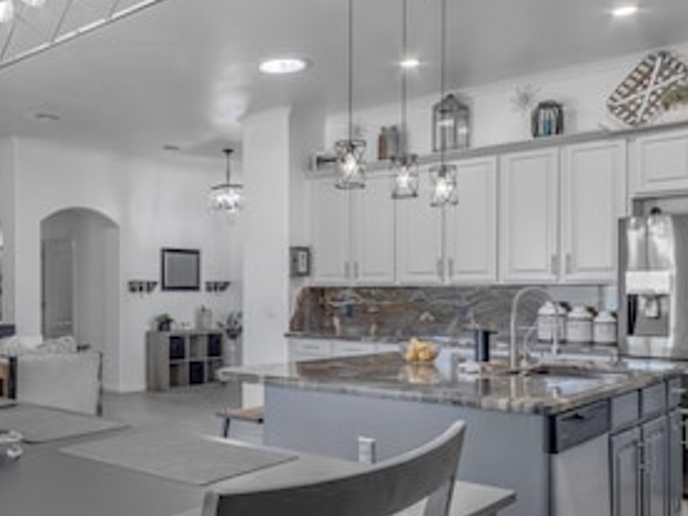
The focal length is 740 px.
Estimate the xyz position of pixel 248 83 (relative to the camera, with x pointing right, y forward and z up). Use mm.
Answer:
(-784, 5921, 1371)

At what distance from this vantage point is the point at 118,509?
3.80 ft

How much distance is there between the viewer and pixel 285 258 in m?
6.64

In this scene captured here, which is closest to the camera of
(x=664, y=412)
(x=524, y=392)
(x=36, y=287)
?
(x=524, y=392)

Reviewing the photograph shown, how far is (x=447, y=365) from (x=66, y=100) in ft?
13.5

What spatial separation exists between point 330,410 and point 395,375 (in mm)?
362

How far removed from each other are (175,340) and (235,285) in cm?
157

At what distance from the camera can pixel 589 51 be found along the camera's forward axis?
18.8 ft

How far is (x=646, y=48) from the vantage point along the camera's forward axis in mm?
5789

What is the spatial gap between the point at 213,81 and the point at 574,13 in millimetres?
2500

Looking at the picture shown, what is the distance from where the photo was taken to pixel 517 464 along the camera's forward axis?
9.02 feet

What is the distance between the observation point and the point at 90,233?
8974 mm

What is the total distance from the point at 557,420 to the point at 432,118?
14.2 ft

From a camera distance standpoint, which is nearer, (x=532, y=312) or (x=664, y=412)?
(x=664, y=412)

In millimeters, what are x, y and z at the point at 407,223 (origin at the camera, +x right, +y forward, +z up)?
(481, 6578, 284)

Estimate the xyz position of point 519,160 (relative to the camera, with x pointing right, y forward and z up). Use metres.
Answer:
(1.27, 6.19, 0.73)

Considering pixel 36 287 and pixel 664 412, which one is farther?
pixel 36 287

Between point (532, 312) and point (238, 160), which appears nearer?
point (532, 312)

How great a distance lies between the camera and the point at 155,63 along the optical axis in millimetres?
5307

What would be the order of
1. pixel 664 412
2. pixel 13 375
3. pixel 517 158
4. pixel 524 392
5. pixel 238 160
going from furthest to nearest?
pixel 238 160, pixel 517 158, pixel 13 375, pixel 664 412, pixel 524 392

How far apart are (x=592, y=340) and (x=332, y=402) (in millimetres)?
3138

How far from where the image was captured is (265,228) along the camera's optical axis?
6.81 m

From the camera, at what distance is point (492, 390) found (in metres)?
2.96
